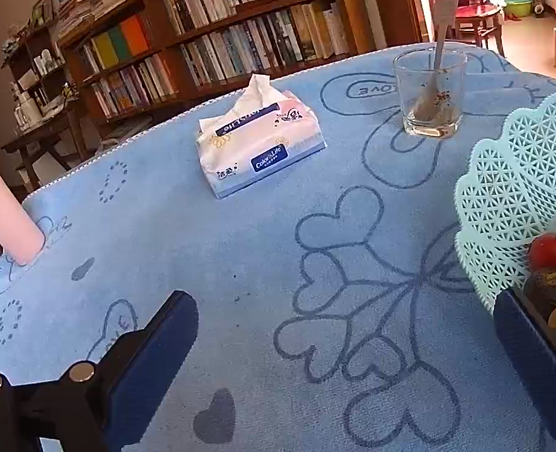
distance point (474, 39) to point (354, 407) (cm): 273.4
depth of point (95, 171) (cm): 52.5
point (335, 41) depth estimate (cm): 114.9
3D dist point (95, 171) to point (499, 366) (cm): 56.1
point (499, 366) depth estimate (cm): 16.2
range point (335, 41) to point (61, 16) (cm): 154.8
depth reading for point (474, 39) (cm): 211.3
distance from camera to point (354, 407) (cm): 18.2
